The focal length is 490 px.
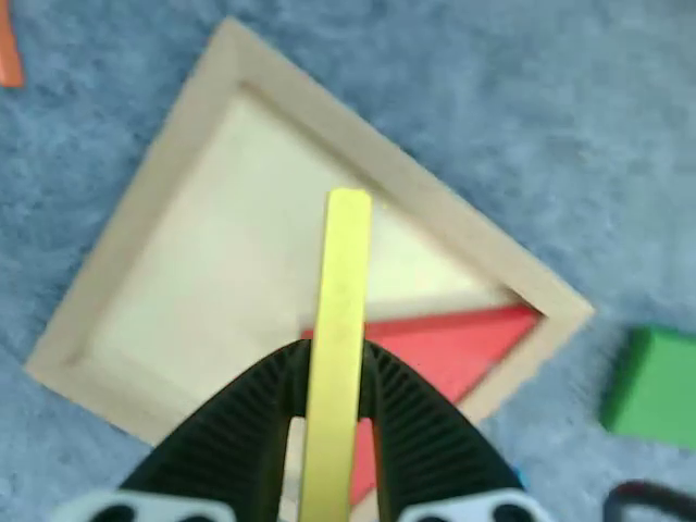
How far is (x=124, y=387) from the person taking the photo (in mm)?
161

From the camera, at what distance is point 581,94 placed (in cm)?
13.1

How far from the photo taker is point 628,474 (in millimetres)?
173

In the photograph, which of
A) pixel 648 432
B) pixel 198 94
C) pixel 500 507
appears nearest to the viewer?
pixel 500 507

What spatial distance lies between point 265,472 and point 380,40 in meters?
0.105

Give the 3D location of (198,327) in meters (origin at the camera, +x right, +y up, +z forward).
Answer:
(-0.051, -0.021, 0.155)

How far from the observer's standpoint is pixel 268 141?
13.5cm

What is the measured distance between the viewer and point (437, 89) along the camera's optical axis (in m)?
0.131

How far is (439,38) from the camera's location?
0.417 ft

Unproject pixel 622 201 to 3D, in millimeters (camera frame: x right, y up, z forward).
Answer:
(75, 17, 141)

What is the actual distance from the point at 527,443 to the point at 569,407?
0.019m

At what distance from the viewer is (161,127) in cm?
13.6

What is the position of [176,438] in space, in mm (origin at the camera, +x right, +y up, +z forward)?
(-33, -31, 87)

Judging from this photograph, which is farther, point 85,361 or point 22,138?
point 85,361

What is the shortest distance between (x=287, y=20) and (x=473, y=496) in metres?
0.116

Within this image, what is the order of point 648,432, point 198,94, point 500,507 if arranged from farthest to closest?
point 648,432 > point 198,94 > point 500,507

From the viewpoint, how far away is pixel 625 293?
0.150 meters

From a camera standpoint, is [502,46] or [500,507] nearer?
[500,507]

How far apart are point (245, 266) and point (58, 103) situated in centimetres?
6.7

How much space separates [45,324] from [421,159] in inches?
5.08

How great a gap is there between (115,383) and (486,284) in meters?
0.123

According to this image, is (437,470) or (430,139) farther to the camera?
(430,139)

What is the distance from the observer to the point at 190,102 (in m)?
0.126
